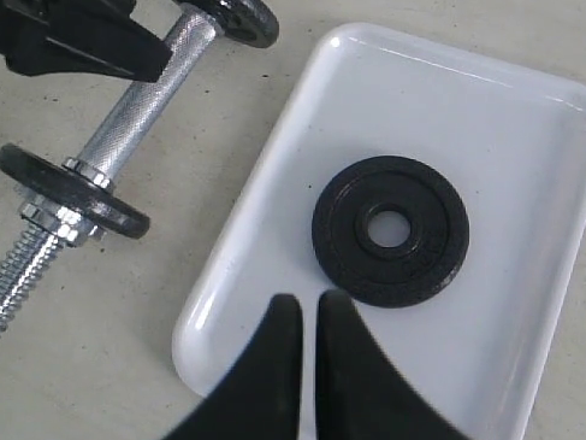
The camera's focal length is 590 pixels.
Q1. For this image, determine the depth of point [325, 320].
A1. That's 10.4 cm.

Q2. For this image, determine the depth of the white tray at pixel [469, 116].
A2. That's 38.5 cm.

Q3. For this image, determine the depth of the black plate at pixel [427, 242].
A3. That's 35.0 cm.

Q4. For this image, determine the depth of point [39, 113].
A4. That's 43.8 cm.

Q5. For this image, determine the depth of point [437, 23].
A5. That's 41.5 cm.

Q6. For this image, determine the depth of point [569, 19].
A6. That's 40.0 cm.

